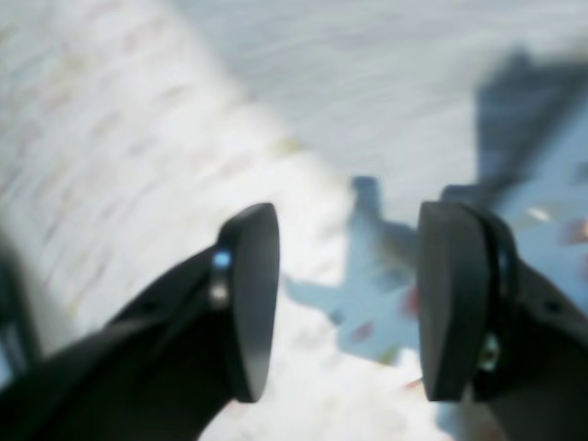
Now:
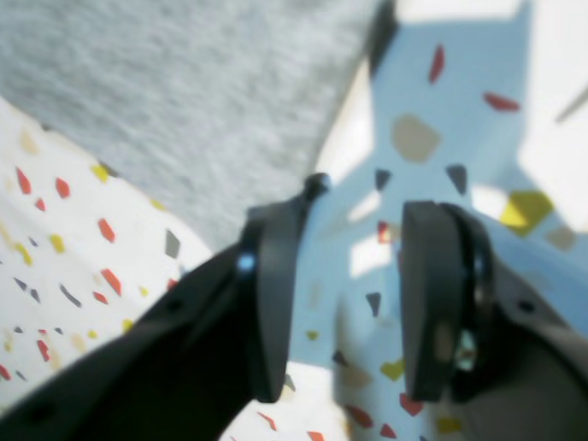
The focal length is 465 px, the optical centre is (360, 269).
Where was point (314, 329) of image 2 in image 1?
hidden
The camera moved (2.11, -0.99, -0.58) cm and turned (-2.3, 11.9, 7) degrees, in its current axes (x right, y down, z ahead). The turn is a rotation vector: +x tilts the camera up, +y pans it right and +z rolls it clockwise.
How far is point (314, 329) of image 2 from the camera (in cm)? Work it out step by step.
Same point in image 1: hidden, so can't triangulate
Depth ~ 16.5 cm
